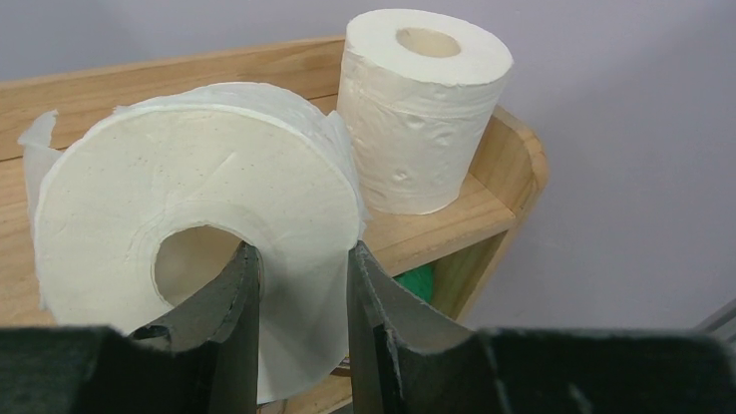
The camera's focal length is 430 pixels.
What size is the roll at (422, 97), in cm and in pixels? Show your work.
Physical size ≈ 13.6 cm
Endpoints: (406, 213), (434, 13)
Size in pixels = sqrt((434 - 406)^2 + (213 - 13)^2) = 202 px
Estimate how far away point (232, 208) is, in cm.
13.1
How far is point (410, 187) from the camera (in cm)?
27.9
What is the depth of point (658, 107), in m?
0.415
